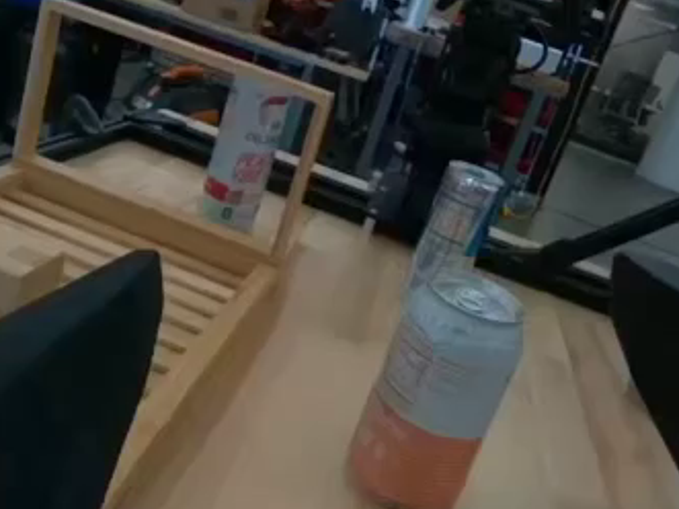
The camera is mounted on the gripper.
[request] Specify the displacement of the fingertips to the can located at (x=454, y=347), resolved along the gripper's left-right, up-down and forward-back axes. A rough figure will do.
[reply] 5 centimeters to the right, 13 centimeters down, 18 centimeters forward
